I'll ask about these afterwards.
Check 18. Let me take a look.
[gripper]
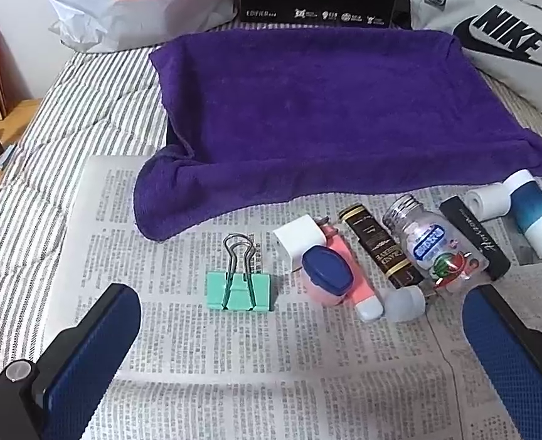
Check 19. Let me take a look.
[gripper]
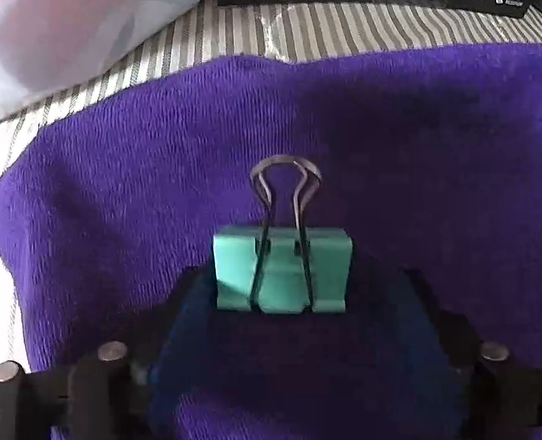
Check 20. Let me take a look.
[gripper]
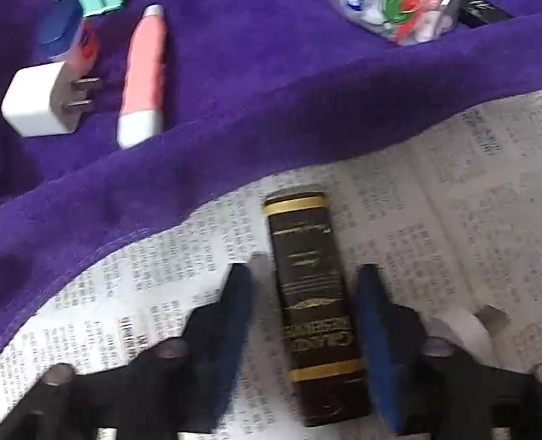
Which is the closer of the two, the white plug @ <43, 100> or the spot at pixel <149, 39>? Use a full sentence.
The white plug @ <43, 100> and the spot at pixel <149, 39> differ in depth, and the closer of them is the white plug @ <43, 100>.

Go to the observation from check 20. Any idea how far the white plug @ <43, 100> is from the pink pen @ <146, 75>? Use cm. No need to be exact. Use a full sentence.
Between the white plug @ <43, 100> and the pink pen @ <146, 75>, the distance is 5 cm.

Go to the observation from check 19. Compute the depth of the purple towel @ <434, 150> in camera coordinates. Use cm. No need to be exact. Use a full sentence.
From the look of it, the purple towel @ <434, 150> is 15 cm from the camera.

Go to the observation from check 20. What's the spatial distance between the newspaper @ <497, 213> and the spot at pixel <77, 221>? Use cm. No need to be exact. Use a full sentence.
The newspaper @ <497, 213> and the spot at pixel <77, 221> sit about 15 cm from each other.

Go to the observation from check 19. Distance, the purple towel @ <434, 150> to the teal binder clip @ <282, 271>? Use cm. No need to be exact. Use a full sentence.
The Euclidean distance from the purple towel @ <434, 150> to the teal binder clip @ <282, 271> measures 8 cm.

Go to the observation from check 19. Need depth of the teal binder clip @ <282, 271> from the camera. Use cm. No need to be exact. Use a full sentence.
From where the picture was taken, the teal binder clip @ <282, 271> is about 11 cm away.

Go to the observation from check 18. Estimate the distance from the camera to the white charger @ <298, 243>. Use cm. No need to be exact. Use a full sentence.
In camera coordinates, the white charger @ <298, 243> has a depth of 26 cm.

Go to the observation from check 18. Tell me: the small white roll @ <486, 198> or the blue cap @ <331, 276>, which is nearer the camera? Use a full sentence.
Of the small white roll @ <486, 198> and the blue cap @ <331, 276>, nearest the camera position is the blue cap.

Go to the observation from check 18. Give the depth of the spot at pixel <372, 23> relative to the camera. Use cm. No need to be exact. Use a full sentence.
From where the picture was taken, the spot at pixel <372, 23> is about 47 cm away.

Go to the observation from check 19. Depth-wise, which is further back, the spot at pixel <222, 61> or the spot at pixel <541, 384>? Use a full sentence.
Of the spot at pixel <222, 61> and the spot at pixel <541, 384>, the one farther from the camera is the spot at pixel <222, 61>.

